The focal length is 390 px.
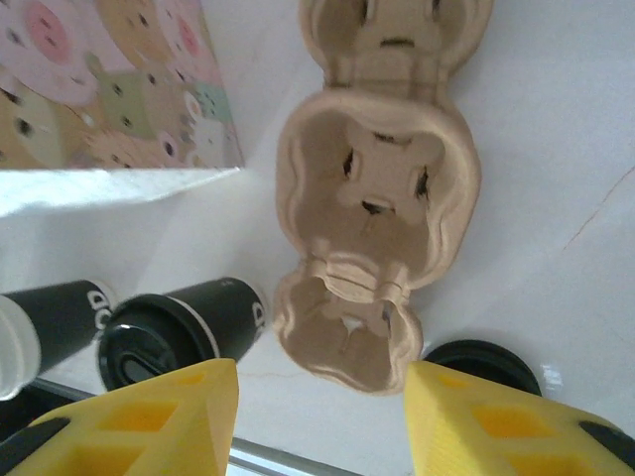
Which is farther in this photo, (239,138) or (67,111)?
(239,138)

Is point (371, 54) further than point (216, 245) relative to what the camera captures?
No

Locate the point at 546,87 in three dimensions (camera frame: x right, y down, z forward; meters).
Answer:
(0.146, -0.095, 0.244)

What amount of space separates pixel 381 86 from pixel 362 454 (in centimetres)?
29.6

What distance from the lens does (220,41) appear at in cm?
31.7

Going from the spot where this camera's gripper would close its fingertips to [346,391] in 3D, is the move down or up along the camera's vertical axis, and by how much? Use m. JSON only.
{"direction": "down", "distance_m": 0.096}

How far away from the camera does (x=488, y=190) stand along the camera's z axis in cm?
26.6

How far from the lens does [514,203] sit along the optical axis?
0.858ft

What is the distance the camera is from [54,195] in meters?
0.211

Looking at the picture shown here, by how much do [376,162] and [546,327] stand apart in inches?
6.45

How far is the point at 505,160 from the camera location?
25.9 centimetres

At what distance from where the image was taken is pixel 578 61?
236 millimetres

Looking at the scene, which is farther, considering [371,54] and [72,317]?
[72,317]

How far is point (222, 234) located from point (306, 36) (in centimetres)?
18.4

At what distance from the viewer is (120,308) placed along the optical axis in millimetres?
254

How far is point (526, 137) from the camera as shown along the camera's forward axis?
25.2 centimetres

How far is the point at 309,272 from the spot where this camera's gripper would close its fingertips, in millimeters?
157

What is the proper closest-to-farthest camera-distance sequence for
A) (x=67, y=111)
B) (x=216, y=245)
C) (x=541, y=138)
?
1. (x=67, y=111)
2. (x=541, y=138)
3. (x=216, y=245)

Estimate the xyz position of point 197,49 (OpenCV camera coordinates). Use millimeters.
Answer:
(-91, -146, 299)

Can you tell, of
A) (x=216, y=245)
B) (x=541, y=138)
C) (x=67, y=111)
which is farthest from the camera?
(x=216, y=245)

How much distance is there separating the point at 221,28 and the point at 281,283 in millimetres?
214

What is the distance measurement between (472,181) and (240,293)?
0.199 m

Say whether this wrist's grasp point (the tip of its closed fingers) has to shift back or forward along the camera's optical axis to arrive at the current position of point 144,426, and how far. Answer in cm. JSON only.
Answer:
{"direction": "back", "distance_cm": 2.2}

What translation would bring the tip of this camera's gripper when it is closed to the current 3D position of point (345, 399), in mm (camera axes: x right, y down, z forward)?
(24, 104, 237)

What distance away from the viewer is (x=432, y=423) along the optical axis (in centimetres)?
7.4

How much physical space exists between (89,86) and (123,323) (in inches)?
5.46

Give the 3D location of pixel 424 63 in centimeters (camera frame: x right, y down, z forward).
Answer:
(5.9, -9.4, 20.9)
